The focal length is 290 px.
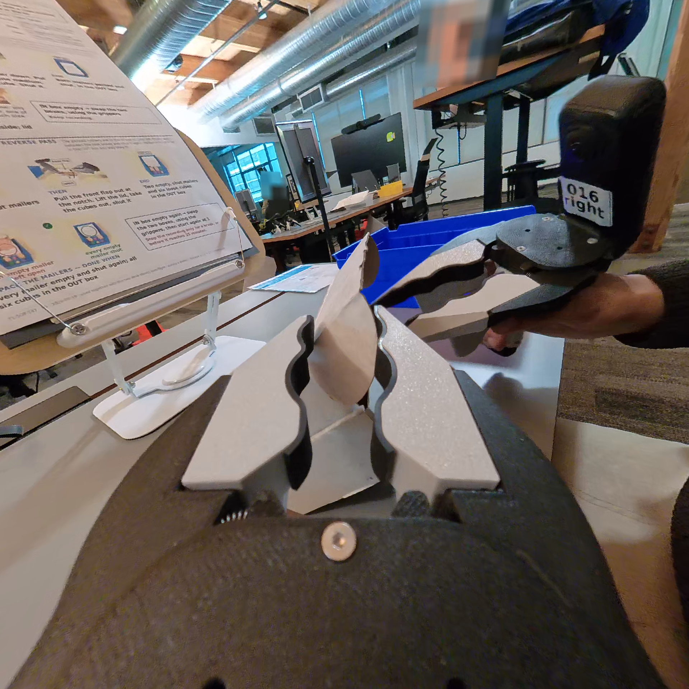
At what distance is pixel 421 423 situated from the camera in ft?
0.253

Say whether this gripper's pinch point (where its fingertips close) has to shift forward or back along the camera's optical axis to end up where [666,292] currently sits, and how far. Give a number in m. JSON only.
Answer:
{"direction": "forward", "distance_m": 0.075}

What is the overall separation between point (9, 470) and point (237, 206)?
0.437 meters

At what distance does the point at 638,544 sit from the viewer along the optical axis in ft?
0.674

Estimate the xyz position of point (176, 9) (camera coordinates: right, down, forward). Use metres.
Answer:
(-1.533, -3.048, 2.630)

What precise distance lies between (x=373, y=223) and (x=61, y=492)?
3.464m

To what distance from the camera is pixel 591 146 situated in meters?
0.163

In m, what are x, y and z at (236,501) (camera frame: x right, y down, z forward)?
(-0.023, 0.033, 0.062)

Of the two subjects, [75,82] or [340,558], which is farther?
[75,82]

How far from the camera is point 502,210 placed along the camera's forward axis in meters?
0.504

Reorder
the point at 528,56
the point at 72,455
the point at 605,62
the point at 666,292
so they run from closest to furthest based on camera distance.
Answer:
the point at 666,292, the point at 72,455, the point at 528,56, the point at 605,62

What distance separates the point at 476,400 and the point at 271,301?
661 mm

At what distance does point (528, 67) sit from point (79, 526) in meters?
1.945

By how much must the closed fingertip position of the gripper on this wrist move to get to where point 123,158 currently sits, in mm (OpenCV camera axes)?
(-263, -206, 191)

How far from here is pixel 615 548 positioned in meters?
0.206

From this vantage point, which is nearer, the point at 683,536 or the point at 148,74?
the point at 683,536

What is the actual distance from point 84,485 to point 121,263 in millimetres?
229

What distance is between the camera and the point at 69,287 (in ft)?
0.903

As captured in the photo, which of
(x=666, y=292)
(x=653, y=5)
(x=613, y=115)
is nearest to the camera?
(x=613, y=115)

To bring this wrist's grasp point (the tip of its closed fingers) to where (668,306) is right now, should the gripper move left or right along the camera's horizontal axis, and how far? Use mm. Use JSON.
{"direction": "right", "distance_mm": 256}

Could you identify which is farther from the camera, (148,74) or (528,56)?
(148,74)

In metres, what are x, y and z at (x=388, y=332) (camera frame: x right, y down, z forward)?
(0.018, -0.005, 0.116)

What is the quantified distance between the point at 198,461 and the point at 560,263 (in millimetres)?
230

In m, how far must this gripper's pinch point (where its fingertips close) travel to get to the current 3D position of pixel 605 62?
2.138

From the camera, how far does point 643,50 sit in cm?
372.3

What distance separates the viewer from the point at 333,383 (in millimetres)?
132

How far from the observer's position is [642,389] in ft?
3.668
